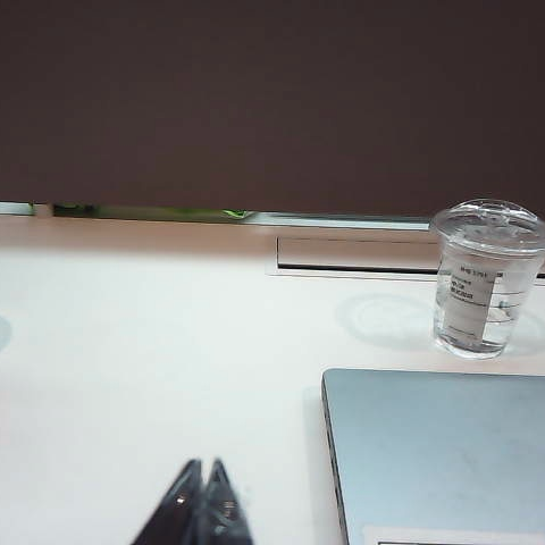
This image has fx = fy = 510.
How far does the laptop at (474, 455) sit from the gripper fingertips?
From the end effector fingertips to the laptop at (474, 455) it is 10.1 inches.
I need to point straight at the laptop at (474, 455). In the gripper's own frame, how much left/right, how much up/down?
Aligning the claw with the laptop at (474, 455) in the tool frame takes 5.3 inches right and 6.3 inches down.
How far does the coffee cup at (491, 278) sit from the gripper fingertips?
From the end effector fingertips to the coffee cup at (491, 278) it is 13.7 inches.
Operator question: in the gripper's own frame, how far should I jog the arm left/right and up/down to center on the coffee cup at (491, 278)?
To line the gripper up with the coffee cup at (491, 278) in its own frame, it should move 7.2 inches right and 4.4 inches down.
